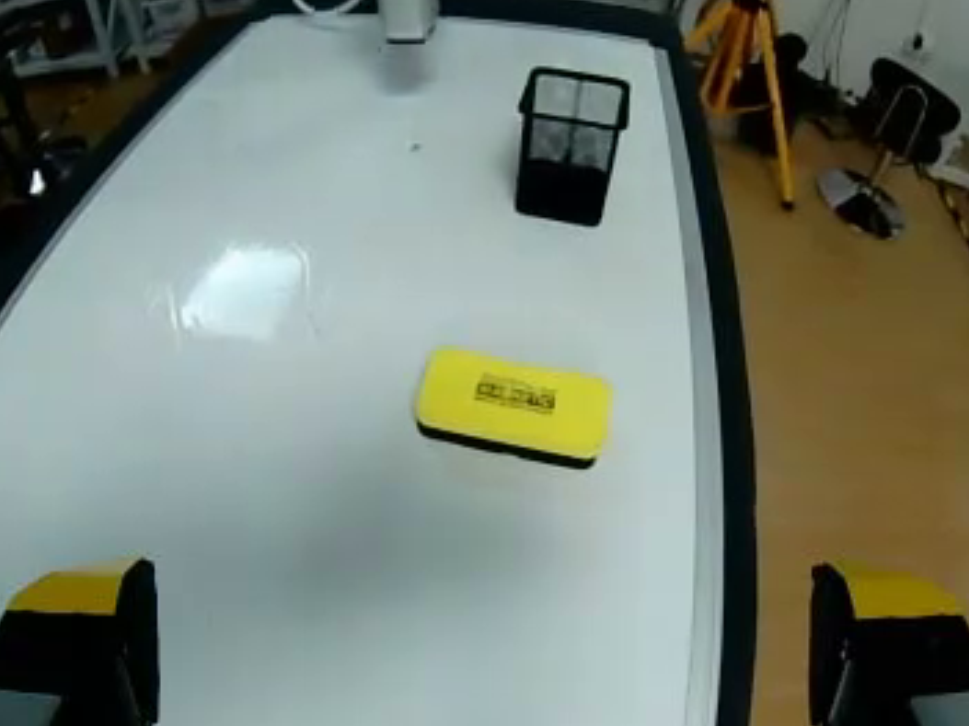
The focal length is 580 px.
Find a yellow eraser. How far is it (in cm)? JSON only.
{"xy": [478, 401], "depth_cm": 33.0}
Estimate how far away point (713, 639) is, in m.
0.26
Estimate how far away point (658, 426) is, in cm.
34.9
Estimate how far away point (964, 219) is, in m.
1.78
